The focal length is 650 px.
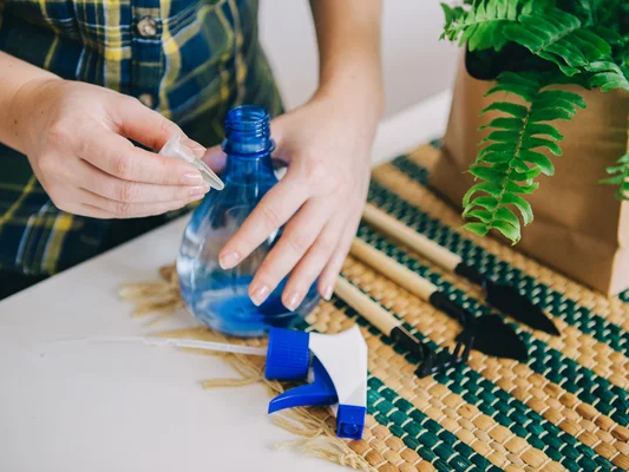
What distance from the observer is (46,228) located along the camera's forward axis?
745 millimetres

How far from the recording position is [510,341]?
59cm

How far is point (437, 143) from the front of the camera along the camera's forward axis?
2.89ft

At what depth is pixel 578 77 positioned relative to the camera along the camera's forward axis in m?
0.55

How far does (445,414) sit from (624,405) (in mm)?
151

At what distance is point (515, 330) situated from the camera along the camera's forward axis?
0.61m

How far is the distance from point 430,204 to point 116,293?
372 mm

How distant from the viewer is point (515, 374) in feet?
1.87

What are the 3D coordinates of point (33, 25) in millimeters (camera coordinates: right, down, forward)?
(-293, -220, 678)

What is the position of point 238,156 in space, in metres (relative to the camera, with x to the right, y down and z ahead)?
(-0.06, -0.07, 0.55)

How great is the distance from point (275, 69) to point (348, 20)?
0.67 meters

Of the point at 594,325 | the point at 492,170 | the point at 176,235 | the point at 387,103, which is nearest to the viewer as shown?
the point at 492,170

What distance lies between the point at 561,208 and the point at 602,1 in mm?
192

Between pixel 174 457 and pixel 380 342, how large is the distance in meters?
0.21

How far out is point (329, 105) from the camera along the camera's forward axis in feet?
2.11

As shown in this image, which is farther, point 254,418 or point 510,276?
point 510,276

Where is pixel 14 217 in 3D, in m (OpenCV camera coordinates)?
(-0.34, -0.02, 0.74)

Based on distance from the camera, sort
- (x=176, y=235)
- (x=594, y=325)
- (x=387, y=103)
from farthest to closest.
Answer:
(x=387, y=103) → (x=176, y=235) → (x=594, y=325)

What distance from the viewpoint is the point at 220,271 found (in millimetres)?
564

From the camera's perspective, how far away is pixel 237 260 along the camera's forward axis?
535 mm

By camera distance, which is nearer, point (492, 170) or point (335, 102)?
point (492, 170)

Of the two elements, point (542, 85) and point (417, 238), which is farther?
point (417, 238)

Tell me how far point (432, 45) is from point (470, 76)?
0.87m
